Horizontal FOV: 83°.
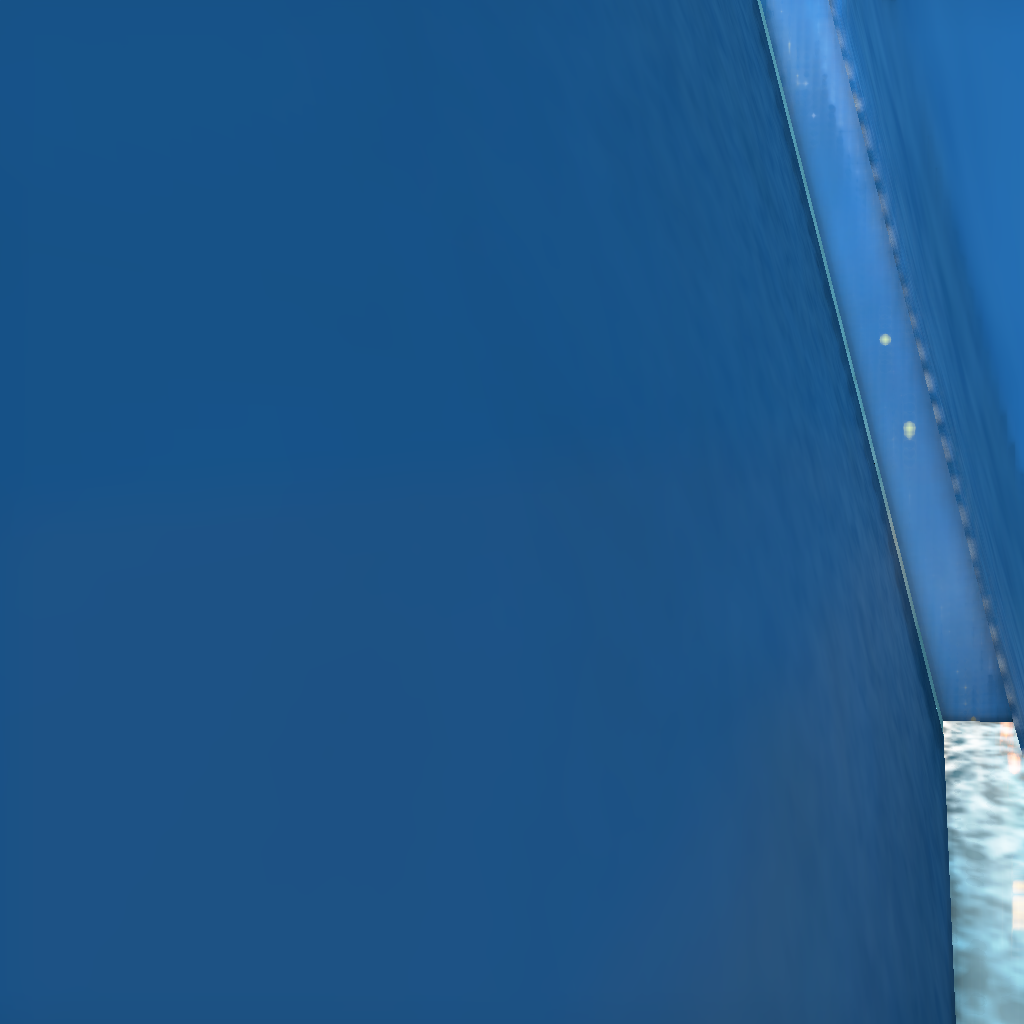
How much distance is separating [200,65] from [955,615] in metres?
1.931

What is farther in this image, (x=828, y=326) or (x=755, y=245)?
(x=828, y=326)

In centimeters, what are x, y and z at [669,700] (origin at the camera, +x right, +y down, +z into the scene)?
(8.2, 9.8, 30.0)

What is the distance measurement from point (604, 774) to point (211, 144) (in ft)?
0.833

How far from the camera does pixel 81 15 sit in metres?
0.134

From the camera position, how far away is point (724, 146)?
2.437 feet

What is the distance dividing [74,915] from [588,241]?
0.351 meters

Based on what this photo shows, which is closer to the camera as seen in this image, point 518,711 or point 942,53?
point 942,53

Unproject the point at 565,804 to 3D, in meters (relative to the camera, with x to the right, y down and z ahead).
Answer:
(0.020, 0.109, 0.215)

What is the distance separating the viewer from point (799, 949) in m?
0.376

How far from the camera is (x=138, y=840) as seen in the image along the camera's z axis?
11.1cm

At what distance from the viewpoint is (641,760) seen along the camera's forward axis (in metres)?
0.266

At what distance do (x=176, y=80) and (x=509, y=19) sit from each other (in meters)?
0.243

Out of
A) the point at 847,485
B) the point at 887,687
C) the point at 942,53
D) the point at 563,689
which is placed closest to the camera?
the point at 942,53

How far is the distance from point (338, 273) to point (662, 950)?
296mm

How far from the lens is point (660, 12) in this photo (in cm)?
60.8

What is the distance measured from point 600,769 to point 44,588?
202mm

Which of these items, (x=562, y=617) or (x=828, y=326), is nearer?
(x=562, y=617)

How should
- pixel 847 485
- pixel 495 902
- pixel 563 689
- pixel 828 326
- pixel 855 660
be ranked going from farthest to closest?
pixel 828 326 → pixel 847 485 → pixel 855 660 → pixel 563 689 → pixel 495 902

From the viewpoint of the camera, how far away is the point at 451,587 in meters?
0.191

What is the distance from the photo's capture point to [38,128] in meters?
0.122

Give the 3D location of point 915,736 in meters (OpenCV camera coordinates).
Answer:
(0.742, 0.413, 1.059)

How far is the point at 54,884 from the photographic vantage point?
0.100m
